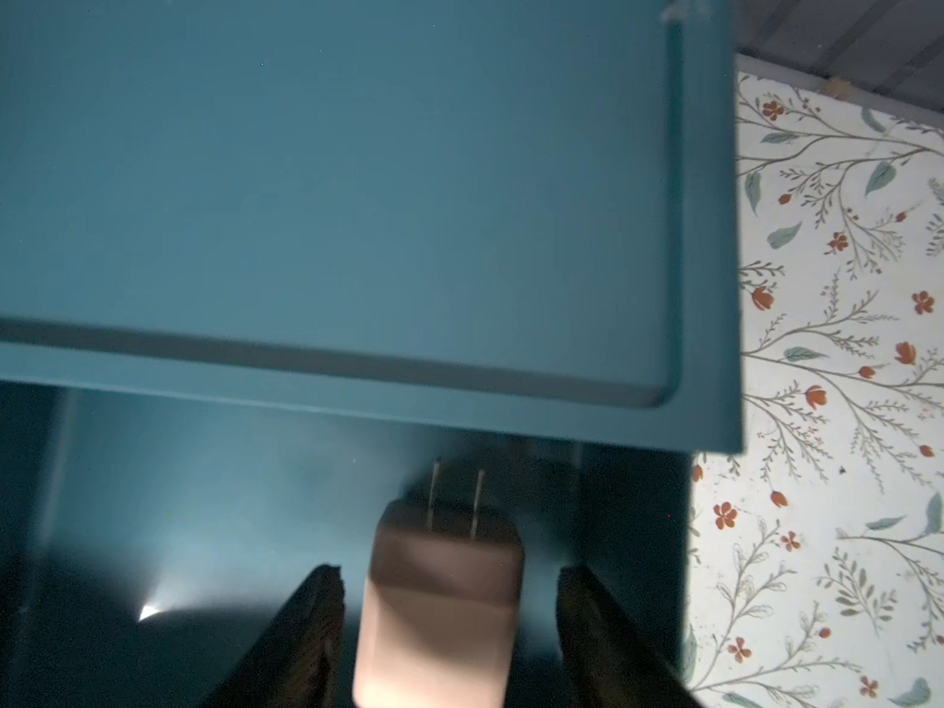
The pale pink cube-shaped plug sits 31 mm from the gripper's fingertips.
